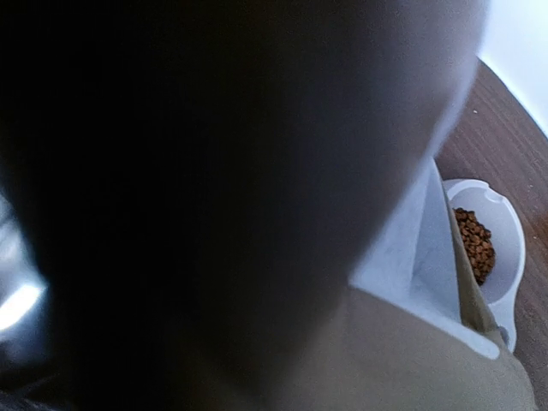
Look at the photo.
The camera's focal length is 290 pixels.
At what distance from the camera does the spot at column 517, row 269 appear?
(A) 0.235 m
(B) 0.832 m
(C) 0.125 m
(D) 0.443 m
A
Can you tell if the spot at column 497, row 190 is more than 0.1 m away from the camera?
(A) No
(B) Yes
B
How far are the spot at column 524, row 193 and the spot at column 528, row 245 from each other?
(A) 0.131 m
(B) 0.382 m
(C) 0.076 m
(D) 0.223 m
C
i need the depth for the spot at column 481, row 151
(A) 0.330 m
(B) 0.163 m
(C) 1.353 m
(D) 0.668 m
A
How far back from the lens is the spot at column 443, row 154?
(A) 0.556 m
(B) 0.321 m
B
